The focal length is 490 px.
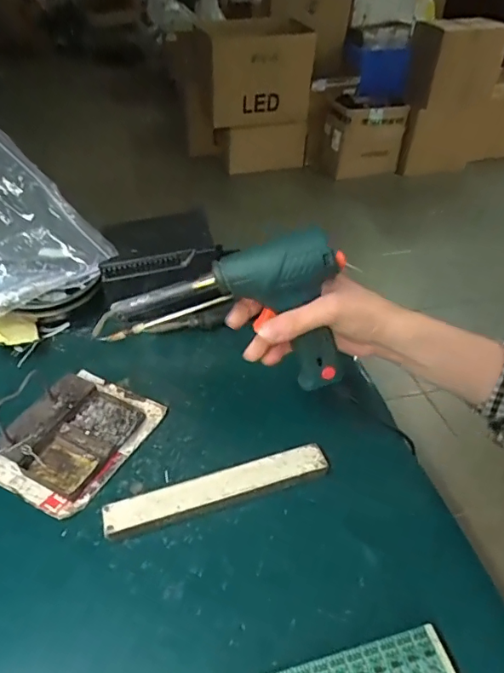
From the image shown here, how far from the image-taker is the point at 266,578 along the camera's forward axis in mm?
384

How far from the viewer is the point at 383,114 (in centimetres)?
257.6

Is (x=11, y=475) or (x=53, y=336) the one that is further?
(x=53, y=336)

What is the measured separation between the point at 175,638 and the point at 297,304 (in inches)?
10.39

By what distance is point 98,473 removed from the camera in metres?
0.448

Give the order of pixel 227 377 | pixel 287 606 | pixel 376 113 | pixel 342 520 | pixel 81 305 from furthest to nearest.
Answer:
pixel 376 113
pixel 81 305
pixel 227 377
pixel 342 520
pixel 287 606

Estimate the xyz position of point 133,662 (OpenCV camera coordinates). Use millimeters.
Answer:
(-84, 231, 339)

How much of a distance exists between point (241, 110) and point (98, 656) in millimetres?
2623

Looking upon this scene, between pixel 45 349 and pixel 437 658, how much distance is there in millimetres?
489

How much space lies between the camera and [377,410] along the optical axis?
0.485 metres

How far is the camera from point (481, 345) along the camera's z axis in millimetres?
400

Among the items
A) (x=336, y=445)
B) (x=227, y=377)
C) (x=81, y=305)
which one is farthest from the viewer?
(x=81, y=305)

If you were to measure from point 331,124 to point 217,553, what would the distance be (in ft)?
8.346

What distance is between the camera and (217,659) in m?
0.343

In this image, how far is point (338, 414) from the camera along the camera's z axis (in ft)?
1.612

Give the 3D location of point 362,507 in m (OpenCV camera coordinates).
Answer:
(0.097, 0.151, 0.431)

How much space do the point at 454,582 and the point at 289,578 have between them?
127 mm

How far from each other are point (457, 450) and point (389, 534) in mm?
715

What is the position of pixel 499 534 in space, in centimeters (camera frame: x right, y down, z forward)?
(54.2, 43.5, 107.5)

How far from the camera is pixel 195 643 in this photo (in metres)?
0.349

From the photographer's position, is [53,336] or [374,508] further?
[53,336]

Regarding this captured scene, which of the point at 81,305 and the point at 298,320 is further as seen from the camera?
the point at 81,305

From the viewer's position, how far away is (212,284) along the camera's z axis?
0.376 m
